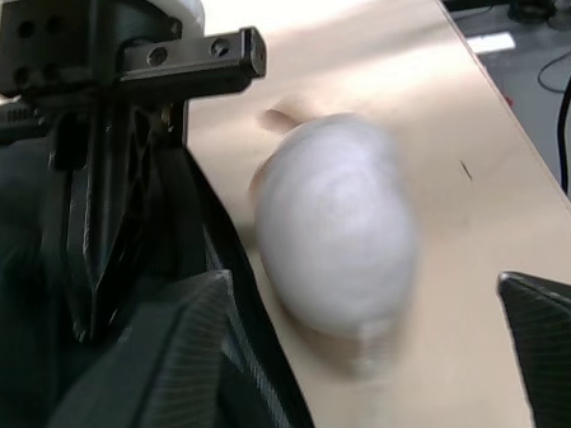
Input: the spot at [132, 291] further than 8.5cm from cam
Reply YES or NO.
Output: YES.
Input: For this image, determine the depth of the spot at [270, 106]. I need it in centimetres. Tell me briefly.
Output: 25.5cm or so.
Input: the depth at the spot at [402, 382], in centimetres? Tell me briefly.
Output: Maybe 15.0cm.
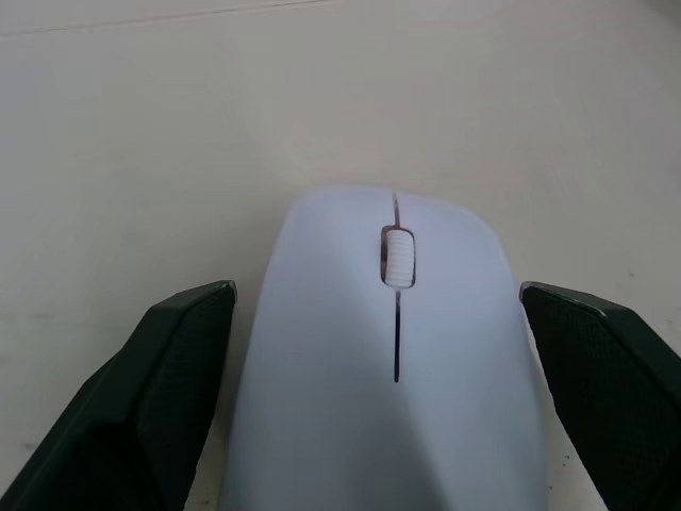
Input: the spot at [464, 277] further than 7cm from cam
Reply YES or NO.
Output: YES.
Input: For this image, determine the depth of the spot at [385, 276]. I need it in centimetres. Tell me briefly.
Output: 8.8cm or so.
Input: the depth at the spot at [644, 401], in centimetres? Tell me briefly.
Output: Maybe 6.2cm.
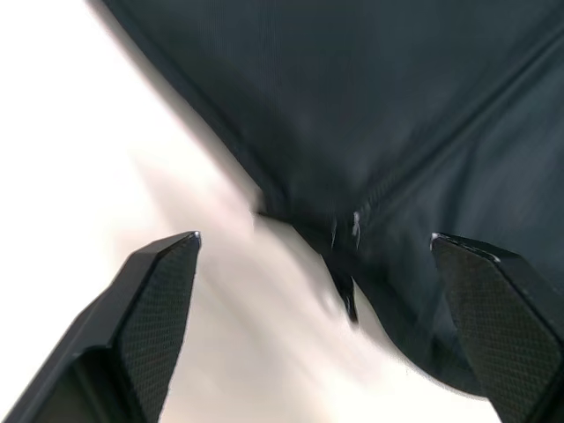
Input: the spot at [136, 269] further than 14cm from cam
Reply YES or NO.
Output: NO.
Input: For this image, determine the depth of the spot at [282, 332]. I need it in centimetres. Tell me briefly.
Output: 14.0cm or so.
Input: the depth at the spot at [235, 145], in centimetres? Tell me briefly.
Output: Maybe 17.2cm.
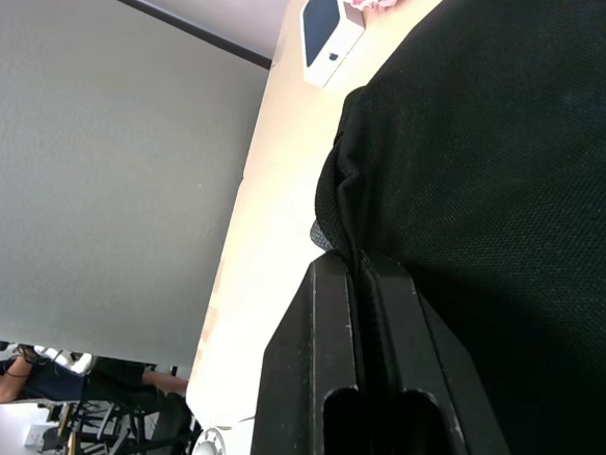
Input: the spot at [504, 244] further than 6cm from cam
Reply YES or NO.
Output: YES.
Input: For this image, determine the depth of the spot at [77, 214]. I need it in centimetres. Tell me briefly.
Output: 71.9cm or so.
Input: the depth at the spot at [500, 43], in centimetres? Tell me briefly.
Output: Maybe 11.2cm.
